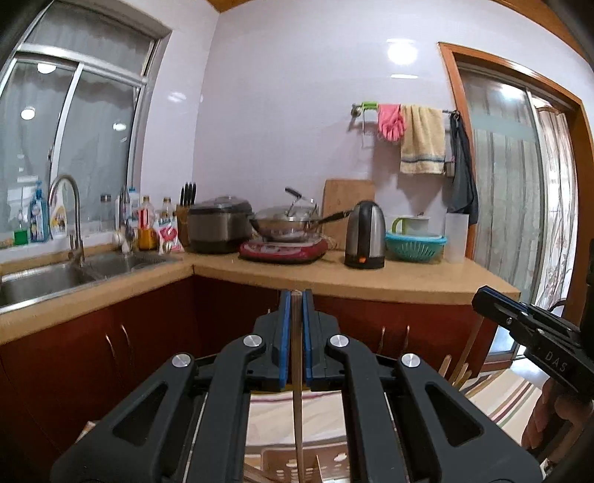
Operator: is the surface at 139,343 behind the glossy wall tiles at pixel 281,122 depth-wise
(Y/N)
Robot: N.
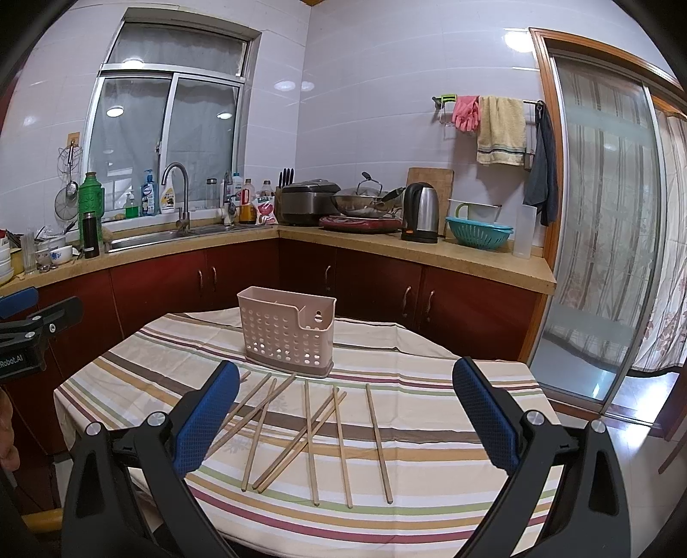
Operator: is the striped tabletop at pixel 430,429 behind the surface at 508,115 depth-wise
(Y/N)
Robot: N.
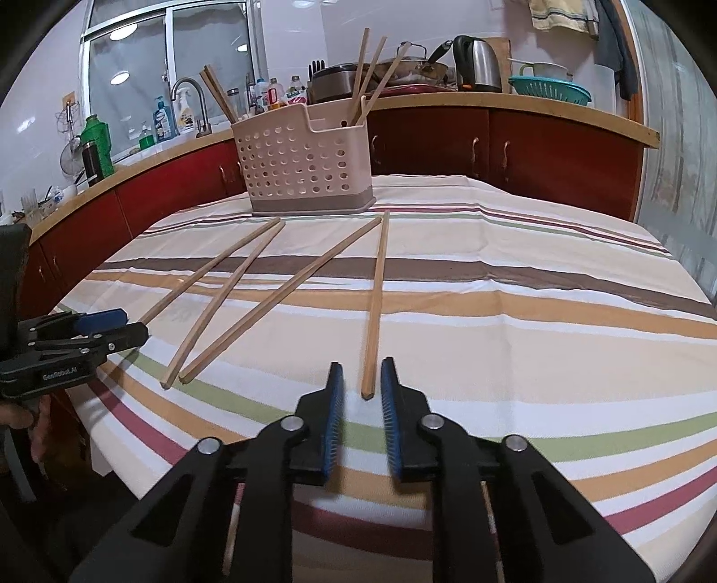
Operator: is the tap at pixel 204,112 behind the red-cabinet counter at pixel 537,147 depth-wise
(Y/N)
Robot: Y.
